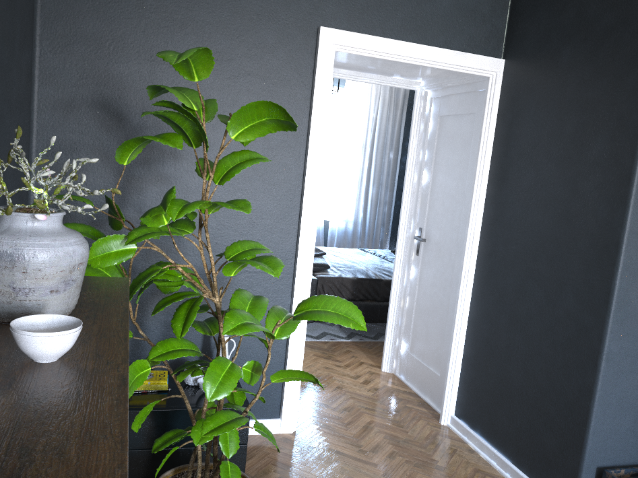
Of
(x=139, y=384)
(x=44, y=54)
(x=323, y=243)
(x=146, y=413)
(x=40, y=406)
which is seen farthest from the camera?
(x=323, y=243)

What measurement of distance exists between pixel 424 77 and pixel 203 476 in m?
2.97

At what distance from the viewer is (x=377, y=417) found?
381 cm

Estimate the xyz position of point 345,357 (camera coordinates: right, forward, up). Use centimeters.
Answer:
(22, 493, -99)

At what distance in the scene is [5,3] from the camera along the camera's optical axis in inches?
84.9

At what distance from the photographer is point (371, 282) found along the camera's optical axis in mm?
5546

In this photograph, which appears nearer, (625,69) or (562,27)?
(625,69)

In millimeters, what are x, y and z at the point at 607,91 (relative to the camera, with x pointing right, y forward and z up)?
(1316, 2730, 671)

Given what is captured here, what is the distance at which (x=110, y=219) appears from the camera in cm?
221

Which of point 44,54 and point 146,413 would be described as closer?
point 146,413

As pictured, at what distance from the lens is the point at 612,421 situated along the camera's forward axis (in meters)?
2.72

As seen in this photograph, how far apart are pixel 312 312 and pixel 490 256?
179 centimetres

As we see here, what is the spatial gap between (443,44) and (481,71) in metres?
0.28

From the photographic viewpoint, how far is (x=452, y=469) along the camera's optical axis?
3222 millimetres

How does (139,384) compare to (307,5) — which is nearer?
(139,384)

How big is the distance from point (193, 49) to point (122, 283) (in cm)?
74

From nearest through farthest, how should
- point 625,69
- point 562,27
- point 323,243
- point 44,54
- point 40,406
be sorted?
point 40,406 < point 625,69 < point 44,54 < point 562,27 < point 323,243

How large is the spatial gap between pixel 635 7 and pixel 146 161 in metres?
2.37

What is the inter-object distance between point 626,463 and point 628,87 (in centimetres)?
173

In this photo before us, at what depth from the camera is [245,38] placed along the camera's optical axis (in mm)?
3088

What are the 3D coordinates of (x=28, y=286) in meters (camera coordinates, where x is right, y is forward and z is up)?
(-0.60, 1.23, -0.10)

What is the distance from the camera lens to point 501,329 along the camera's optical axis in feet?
11.1

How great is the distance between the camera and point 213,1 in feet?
9.89
